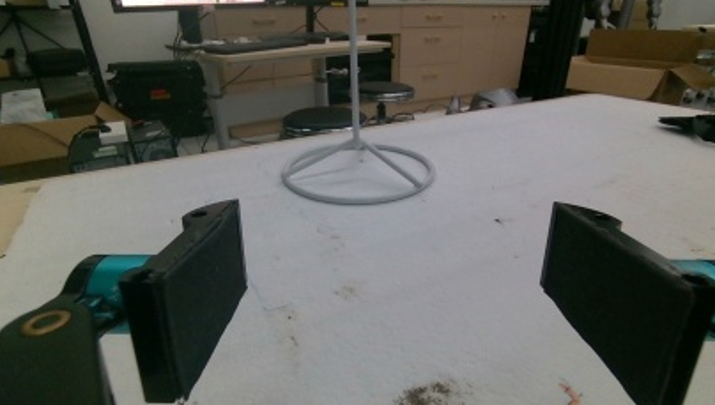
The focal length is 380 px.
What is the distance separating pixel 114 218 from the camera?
0.287 m

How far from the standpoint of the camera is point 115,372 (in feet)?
0.511

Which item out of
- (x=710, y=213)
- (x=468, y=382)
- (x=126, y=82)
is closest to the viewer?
(x=468, y=382)

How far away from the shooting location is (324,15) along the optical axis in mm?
1993

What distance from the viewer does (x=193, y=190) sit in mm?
332

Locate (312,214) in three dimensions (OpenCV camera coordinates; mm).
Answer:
(-34, 9, 290)

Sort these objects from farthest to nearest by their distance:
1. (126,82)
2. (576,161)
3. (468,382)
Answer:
(126,82) → (576,161) → (468,382)

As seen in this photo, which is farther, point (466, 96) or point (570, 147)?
point (466, 96)

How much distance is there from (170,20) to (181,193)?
2.827 meters

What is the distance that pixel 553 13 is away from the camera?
161.2cm

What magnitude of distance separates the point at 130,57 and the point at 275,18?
1368mm

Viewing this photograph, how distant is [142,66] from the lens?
7.257 feet

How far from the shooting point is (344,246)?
0.250 meters

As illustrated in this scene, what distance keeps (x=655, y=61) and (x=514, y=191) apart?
162.7 cm

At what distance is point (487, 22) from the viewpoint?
2.489 m

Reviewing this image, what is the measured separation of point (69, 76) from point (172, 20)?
77.3cm

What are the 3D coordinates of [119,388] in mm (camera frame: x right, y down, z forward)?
(-93, 73, 147)

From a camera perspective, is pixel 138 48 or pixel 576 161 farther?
pixel 138 48

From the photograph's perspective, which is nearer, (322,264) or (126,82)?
(322,264)

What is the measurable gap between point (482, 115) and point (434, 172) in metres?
0.238

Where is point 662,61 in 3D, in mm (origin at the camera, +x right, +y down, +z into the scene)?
(1165, -541, 1461)

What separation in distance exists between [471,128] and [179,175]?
347mm

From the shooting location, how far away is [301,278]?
0.217m
